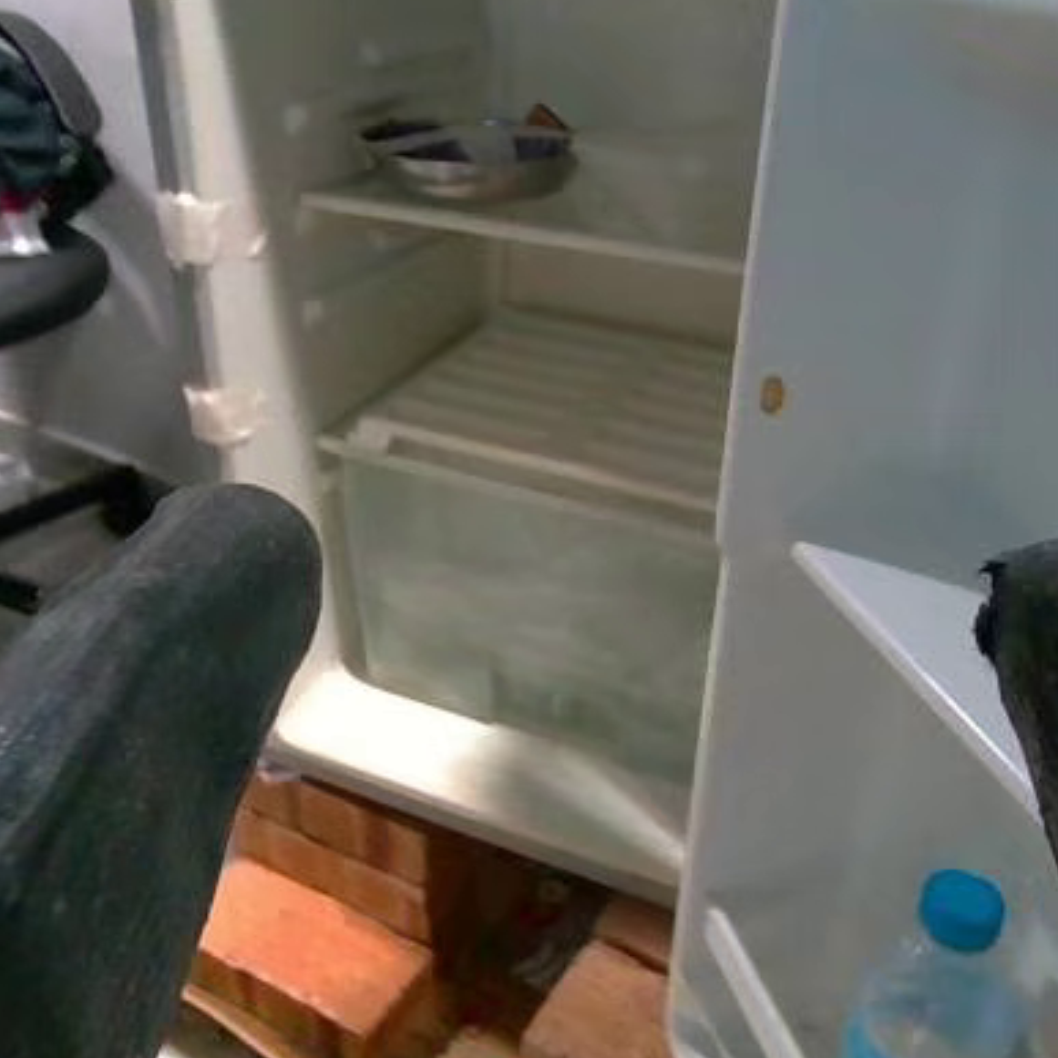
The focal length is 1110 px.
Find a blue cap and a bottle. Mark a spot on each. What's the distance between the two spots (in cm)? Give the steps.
Blue cap: pixel (960, 909), depth: about 44.0 cm
Bottle: pixel (936, 1023), depth: about 46.3 cm
Difference in the image plane: about 5.7 cm
Depth difference = 46.3 - 44.0 = 2.3 cm
Distance = sqrt(difference in the image plane^2 + depth difference^2) = sqrt(5.7^2 + 2.3^2) = 6.1 cm
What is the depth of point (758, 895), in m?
0.52
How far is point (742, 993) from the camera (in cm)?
53.3
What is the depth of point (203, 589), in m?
0.08
